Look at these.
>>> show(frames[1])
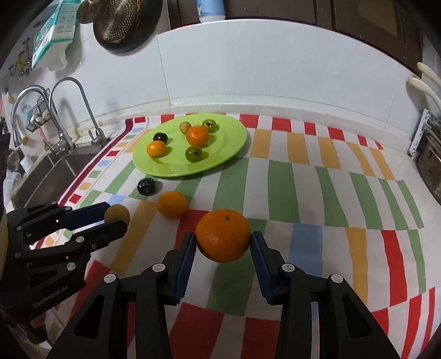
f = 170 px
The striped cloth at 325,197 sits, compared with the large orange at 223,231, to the right in the photo.
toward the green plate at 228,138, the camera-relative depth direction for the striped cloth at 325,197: farther
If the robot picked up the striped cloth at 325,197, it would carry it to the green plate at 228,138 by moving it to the left in the frame.
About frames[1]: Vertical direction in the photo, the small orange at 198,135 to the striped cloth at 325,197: down.
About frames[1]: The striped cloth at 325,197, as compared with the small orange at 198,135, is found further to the right in the image.
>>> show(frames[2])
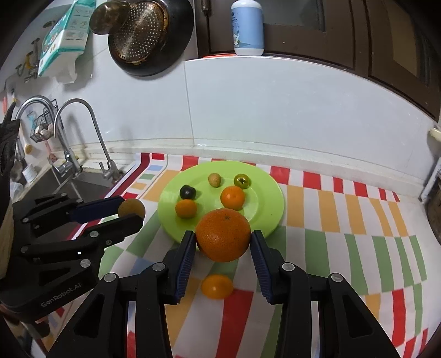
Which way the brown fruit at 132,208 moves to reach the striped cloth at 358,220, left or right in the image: right.
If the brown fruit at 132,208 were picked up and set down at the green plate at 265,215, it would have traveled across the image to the right.
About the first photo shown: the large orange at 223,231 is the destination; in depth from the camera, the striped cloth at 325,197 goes closer
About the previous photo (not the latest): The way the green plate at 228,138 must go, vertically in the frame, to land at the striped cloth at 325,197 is down.
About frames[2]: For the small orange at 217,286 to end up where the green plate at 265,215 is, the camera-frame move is 7 cm right, 7 cm up and 9 cm forward.
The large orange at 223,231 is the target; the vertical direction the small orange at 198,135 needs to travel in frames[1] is down.
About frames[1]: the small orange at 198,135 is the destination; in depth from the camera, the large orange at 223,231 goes farther
